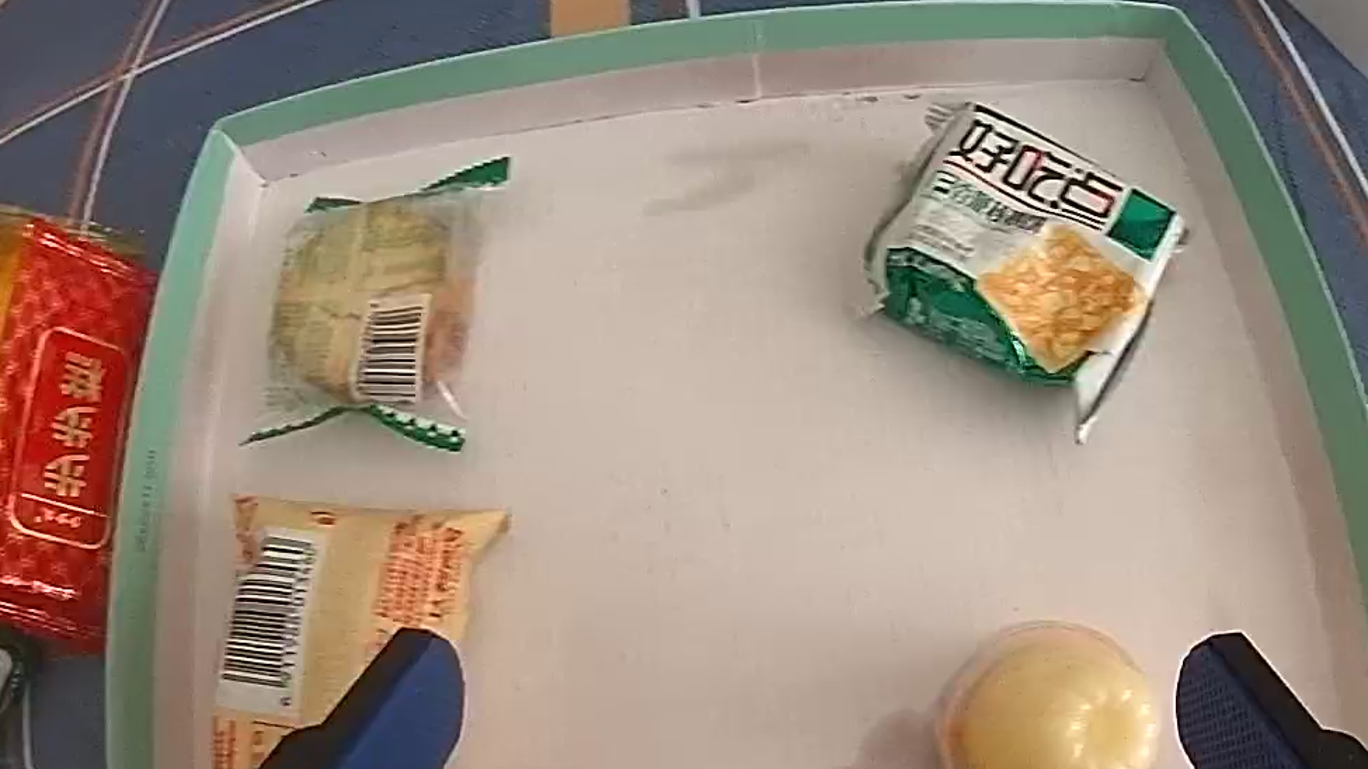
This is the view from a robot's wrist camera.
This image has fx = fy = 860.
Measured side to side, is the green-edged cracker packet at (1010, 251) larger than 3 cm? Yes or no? Yes.
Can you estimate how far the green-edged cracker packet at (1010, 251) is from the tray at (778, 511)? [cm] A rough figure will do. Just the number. 8
